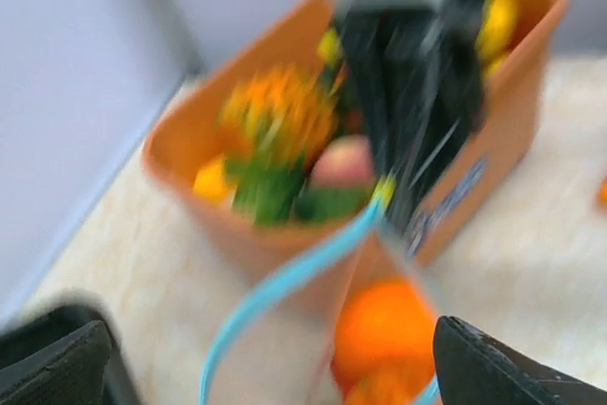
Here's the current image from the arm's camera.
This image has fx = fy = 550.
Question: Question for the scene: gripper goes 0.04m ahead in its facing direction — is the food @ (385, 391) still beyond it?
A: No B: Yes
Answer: B: Yes

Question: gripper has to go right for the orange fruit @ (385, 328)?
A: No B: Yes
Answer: B: Yes

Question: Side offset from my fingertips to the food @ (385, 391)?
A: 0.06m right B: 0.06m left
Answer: A: 0.06m right

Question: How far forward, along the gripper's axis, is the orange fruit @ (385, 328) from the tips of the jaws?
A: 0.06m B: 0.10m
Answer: B: 0.10m

